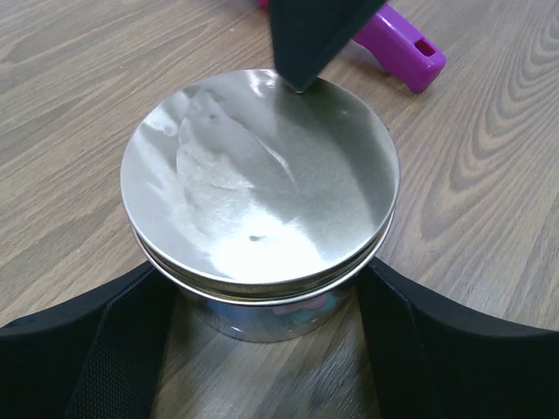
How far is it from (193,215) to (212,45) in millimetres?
194

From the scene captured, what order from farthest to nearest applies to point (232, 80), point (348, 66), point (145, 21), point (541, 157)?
point (145, 21) → point (348, 66) → point (541, 157) → point (232, 80)

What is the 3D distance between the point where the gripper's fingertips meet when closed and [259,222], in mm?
62

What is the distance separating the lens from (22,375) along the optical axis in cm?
5.8

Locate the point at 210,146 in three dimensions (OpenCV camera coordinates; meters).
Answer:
(-0.021, -0.020, 0.102)

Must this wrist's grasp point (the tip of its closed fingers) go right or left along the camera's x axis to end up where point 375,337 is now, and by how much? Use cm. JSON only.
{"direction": "right", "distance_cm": 3.8}

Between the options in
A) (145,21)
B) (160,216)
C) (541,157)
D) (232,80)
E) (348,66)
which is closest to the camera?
(160,216)

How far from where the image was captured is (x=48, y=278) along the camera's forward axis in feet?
0.490

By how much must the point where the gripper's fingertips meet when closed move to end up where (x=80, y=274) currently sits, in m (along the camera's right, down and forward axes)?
(-0.083, 0.008, 0.002)

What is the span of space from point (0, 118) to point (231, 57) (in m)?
0.145

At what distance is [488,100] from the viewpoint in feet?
0.705

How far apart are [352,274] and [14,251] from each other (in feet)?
0.512

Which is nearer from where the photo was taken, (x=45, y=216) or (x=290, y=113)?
(x=290, y=113)

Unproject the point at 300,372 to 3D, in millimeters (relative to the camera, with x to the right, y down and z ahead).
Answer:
(7, 61, 132)

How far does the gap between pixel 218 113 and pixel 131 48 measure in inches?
6.90

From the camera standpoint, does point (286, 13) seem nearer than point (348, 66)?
Yes

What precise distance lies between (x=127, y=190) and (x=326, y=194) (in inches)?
2.16

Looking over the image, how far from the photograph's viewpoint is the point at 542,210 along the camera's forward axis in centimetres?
17.2

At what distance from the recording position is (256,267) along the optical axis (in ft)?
0.272

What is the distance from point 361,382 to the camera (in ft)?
0.427

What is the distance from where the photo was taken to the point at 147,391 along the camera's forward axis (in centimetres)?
10.9

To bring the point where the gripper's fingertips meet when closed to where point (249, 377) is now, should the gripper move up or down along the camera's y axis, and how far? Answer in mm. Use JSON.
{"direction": "down", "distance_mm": 44}

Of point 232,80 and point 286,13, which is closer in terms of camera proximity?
point 286,13

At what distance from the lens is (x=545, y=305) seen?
147 millimetres

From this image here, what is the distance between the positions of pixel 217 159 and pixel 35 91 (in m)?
0.188

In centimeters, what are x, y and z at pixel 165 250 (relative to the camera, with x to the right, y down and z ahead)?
(-2.9, 0.9, 8.5)

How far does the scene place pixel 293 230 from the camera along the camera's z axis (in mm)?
88
